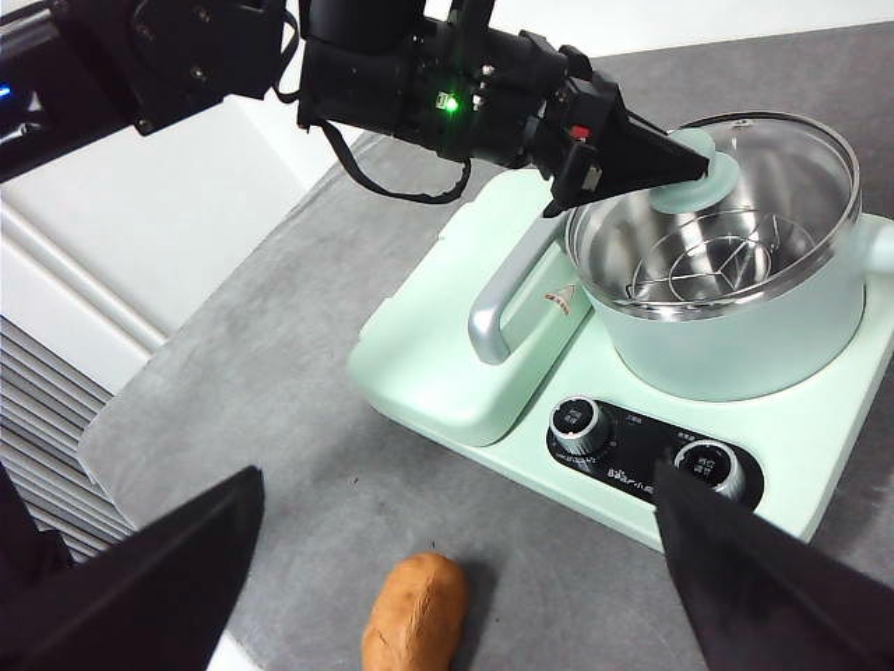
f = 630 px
Q1. Which is closer to the gripper's jaws: the orange-brown potato, or the mint-green small steamer?
A1. mint-green small steamer

